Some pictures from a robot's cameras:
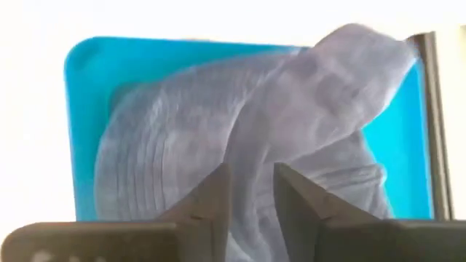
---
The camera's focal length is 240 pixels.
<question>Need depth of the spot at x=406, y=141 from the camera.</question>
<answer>8.6 inches</answer>
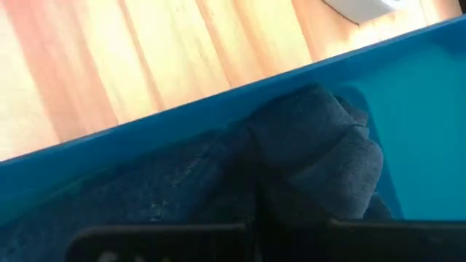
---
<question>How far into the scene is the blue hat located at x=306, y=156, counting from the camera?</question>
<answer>4.5 inches</answer>
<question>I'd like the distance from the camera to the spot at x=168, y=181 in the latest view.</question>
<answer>4.3 inches</answer>
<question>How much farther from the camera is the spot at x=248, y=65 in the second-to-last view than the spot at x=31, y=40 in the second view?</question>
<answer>1.4 inches</answer>
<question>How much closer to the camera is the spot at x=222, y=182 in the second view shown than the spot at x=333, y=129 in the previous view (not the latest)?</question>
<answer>1.2 inches</answer>
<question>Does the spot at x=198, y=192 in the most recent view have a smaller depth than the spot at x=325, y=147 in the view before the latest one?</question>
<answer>Yep</answer>
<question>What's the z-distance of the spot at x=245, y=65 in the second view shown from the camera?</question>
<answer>5.1 inches</answer>
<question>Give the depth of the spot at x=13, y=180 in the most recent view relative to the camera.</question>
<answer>3.7 inches</answer>
